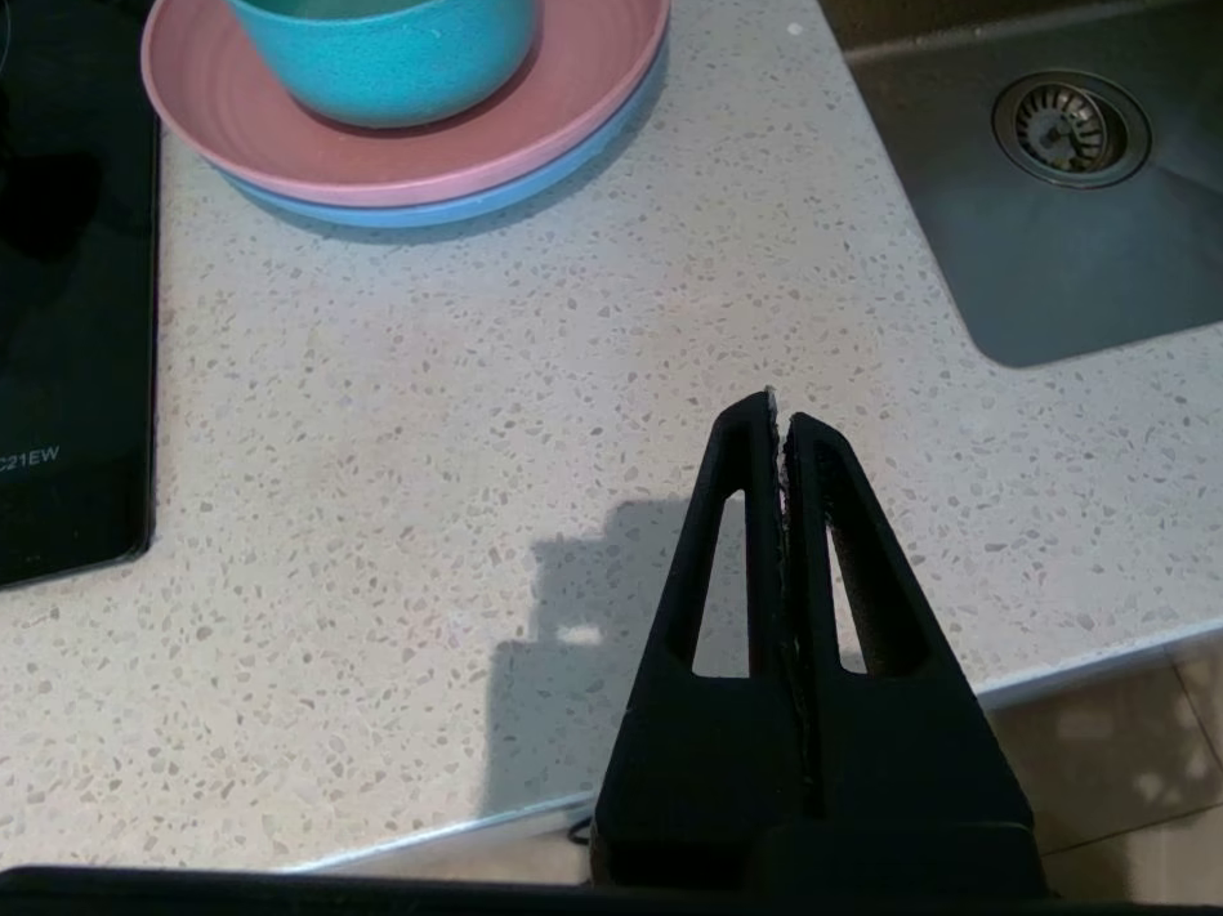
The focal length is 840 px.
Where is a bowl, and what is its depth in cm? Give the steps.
Position in the image: (380, 48)
Edge pixels: (263, 58), (523, 58)
Size in the image = 523 - 263 = 260 px
True size: about 8.9 cm
Depth = focal length * true size / size in the image = 840 * 8.9 / 260 = 28.8 cm
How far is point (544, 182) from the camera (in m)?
0.306
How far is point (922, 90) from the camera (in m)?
0.654
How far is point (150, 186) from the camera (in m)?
0.330
